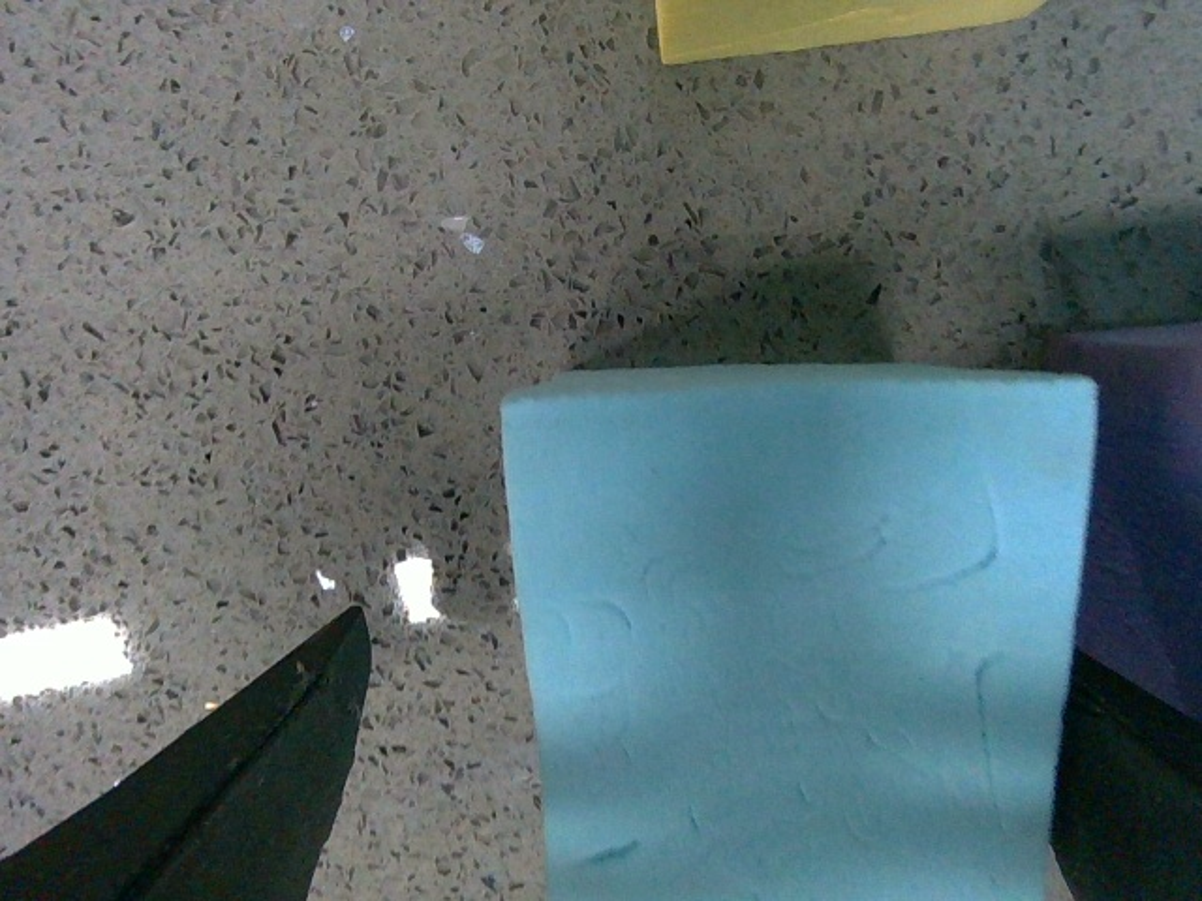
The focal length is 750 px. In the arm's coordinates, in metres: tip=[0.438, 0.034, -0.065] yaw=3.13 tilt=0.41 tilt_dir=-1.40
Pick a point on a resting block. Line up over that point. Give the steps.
Resting block: pixel (799, 573)
Going straight down, the gripper lands at: (660, 627)
Error right in the image: about 0.013 m
Error up in the image: about 0.015 m
Image right, in the arm's axes = (cos(yaw), sin(yaw)) = (cos(3.13), sin(3.13)) = (-1.000, 0.012)
Image up, in the arm's axes = (-sin(yaw), cos(yaw)) = (-0.012, -1.000)
Move = error right * image right + error up * image up = 0.013 * (-1.000, 0.012) + 0.015 * (-0.012, -1.000) = (-0.013, -0.015) m
Goal = tip + move = (0.438, 0.034) + (-0.013, -0.015) = (0.425, 0.019) m
Distance to move = sqrt((-0.013)^2 + (-0.015)^2) = 0.01985 m
Lined up to begin with (within 0.02 m)? 0.01985 < 0.02, so yes
